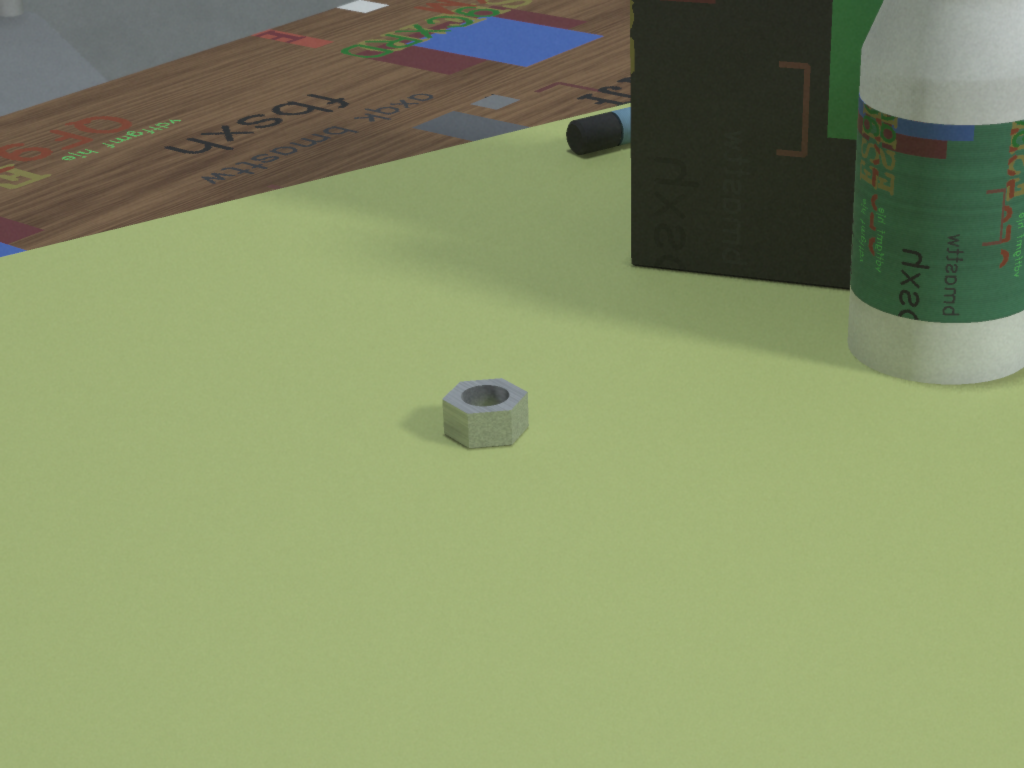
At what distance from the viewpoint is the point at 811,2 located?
456 millimetres

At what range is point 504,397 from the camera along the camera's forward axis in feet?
1.376

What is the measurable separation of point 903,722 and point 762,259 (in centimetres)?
19.0

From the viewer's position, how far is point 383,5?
756 millimetres

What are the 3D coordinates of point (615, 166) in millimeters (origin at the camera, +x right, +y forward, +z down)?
(31, 573, -64)

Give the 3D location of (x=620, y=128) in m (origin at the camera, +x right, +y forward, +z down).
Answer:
(0.033, 0.583, -0.077)

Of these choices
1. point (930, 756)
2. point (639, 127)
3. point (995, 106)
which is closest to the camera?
point (930, 756)

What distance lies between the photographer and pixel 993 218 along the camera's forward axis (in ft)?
1.366

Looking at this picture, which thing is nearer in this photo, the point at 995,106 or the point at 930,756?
the point at 930,756

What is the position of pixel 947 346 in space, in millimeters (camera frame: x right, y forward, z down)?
(97, 429, -8)

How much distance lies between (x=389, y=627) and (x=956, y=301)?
154mm

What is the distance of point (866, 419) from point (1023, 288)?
0.156 ft

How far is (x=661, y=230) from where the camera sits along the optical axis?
494mm

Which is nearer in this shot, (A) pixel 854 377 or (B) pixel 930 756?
(B) pixel 930 756

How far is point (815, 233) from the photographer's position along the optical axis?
0.480 metres

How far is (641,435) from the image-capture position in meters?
0.415

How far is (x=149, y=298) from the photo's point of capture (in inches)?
19.39

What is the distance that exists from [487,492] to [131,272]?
15.8 cm

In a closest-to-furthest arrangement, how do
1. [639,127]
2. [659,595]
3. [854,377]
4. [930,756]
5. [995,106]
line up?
1. [930,756]
2. [659,595]
3. [995,106]
4. [854,377]
5. [639,127]

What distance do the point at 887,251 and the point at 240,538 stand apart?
15.6 cm

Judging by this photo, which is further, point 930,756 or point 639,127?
point 639,127

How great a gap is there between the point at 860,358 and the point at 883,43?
7.4cm

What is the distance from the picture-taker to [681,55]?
1.550 ft
